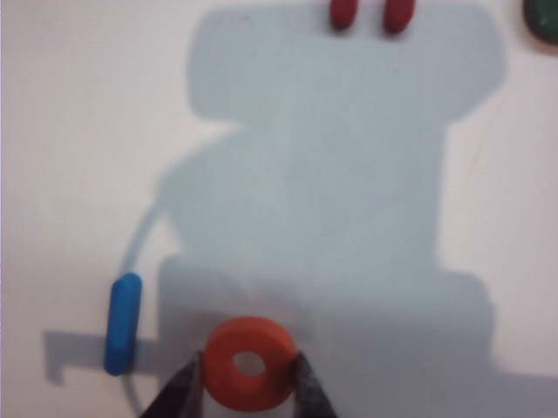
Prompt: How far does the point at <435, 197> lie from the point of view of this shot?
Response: 10.6 cm

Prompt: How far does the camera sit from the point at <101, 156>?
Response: 11.8 cm

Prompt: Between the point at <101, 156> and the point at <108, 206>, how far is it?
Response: 1.5 cm

